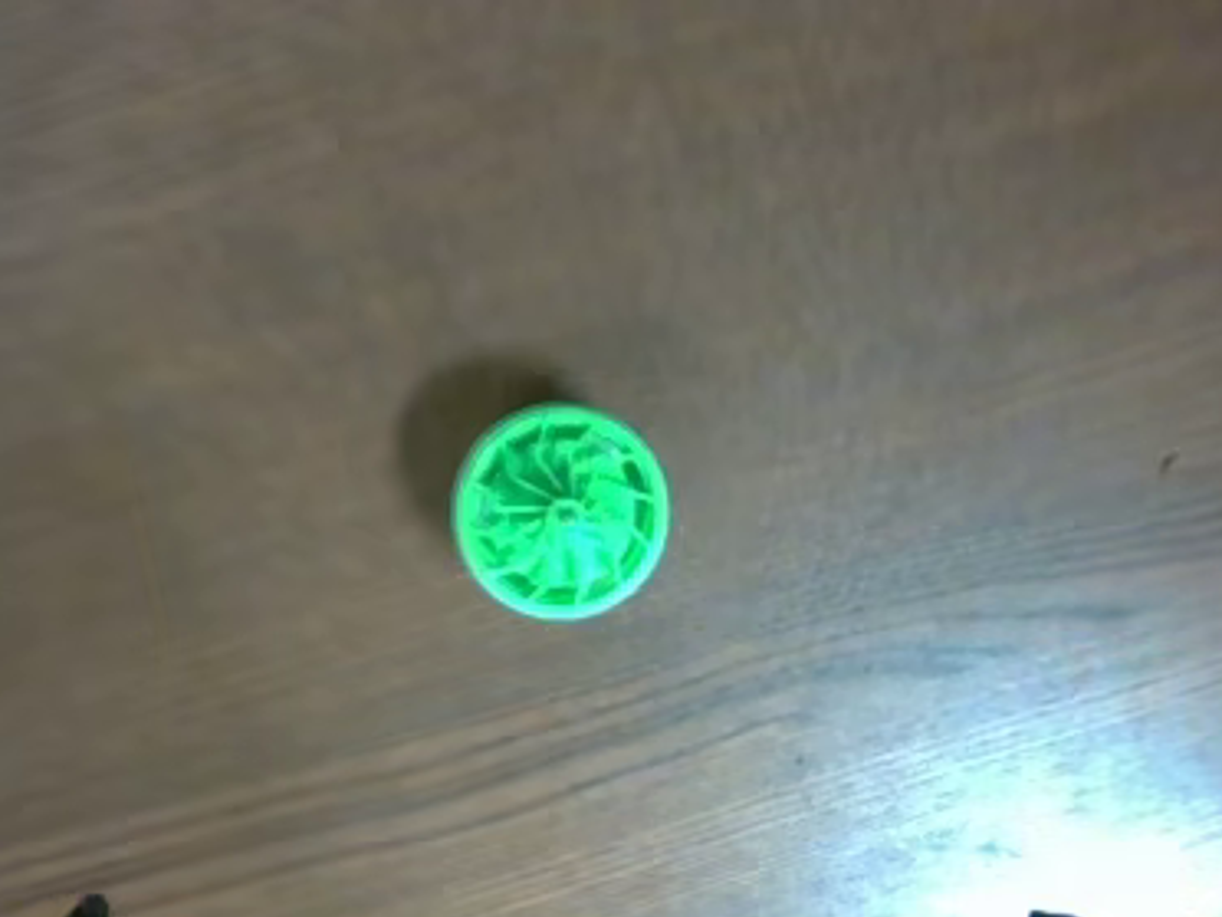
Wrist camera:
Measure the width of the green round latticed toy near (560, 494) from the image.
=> 5.2 cm
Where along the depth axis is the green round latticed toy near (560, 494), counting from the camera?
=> 25.5 cm
